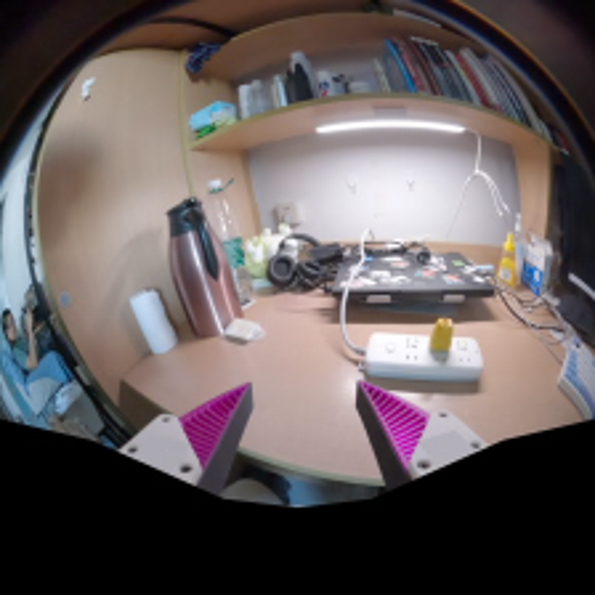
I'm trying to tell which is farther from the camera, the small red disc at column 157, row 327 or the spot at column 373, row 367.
not visible
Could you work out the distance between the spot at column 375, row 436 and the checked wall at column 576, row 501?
not in the image
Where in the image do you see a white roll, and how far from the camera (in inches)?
column 155, row 322, 16.2 inches
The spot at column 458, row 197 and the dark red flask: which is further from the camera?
the spot at column 458, row 197
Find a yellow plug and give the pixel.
column 442, row 336
